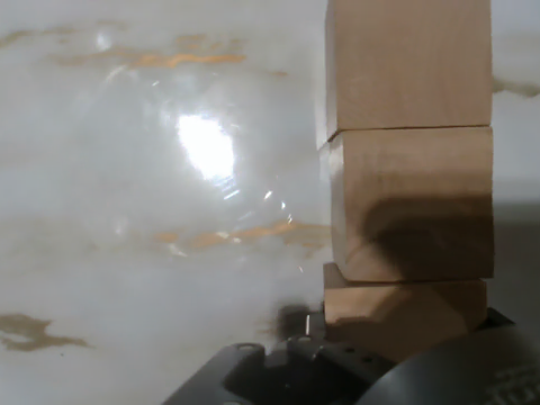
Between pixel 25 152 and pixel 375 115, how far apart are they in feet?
0.555

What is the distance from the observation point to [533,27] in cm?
24.4

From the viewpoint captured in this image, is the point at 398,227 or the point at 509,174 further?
the point at 509,174

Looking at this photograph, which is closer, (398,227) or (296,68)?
(398,227)

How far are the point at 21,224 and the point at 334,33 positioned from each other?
17.3 centimetres

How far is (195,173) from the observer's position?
252 mm

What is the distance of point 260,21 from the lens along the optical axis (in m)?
0.249

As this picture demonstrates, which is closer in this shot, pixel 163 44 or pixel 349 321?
pixel 349 321

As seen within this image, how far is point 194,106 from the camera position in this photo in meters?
0.251

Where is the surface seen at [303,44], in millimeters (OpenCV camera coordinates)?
(16, -77, 248)

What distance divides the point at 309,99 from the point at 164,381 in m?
0.156

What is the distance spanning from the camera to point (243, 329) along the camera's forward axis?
0.255m

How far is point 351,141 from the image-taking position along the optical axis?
0.604ft

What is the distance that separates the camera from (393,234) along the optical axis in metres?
0.182

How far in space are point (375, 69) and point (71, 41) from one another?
15.0 centimetres

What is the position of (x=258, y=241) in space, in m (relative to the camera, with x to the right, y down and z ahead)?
(-0.006, 0.019, 0.253)

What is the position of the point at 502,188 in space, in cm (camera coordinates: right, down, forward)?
(11.7, -0.7, 24.8)

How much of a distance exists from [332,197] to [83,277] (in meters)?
0.127

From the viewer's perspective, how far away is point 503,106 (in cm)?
24.7

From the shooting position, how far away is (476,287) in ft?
0.584

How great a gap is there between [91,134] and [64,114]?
1.6 centimetres
